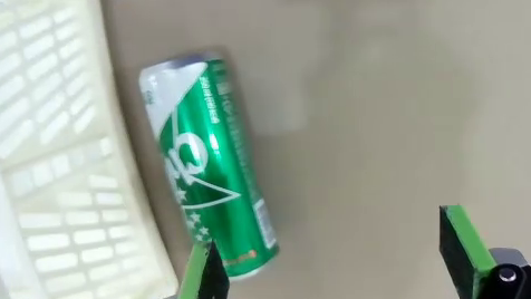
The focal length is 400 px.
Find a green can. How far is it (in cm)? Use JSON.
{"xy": [192, 109], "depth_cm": 21.7}
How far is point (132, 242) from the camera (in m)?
0.245
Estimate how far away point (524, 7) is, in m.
0.250
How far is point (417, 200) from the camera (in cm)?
26.7
